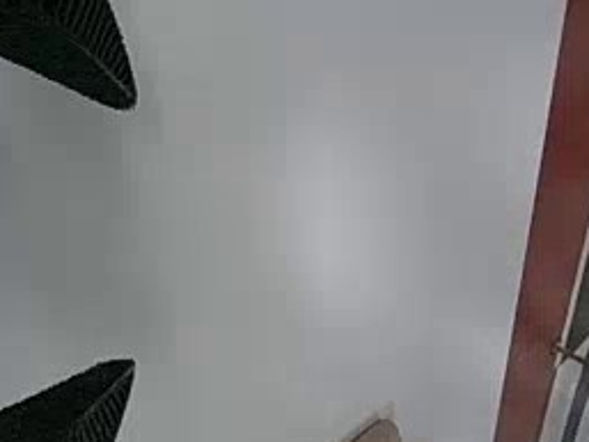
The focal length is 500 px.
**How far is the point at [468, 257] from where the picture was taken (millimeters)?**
457 millimeters

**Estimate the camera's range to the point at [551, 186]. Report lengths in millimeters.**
2330 millimeters

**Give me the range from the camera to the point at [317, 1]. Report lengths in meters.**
0.268 meters

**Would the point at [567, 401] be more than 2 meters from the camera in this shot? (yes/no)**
yes

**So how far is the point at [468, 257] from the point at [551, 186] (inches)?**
85.6 inches

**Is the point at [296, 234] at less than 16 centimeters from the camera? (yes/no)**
no

